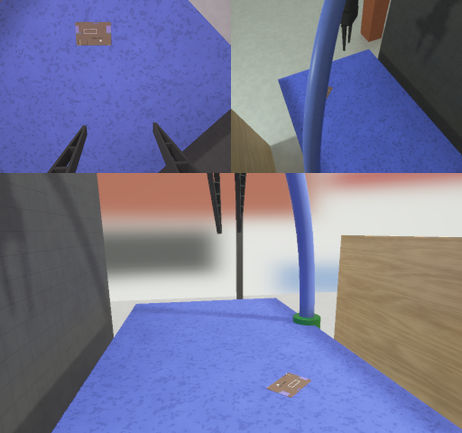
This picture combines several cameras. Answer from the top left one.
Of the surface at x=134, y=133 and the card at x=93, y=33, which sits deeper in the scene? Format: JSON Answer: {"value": "surface at x=134, y=133"}
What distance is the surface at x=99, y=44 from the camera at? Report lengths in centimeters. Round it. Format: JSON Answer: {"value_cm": 40}
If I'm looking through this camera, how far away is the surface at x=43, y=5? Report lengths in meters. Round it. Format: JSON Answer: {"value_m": 0.38}
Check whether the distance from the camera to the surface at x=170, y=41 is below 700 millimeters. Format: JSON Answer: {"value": true}
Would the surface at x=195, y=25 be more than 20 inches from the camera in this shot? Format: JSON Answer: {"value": false}
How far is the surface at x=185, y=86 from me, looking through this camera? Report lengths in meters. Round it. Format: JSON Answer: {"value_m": 0.42}
